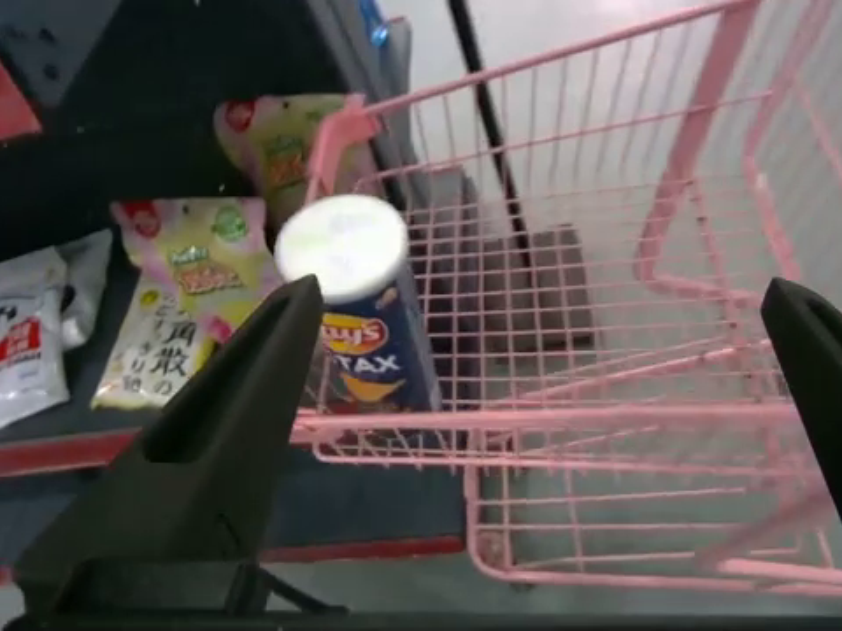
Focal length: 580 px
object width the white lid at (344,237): 6.9 cm
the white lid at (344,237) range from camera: 31.0 cm
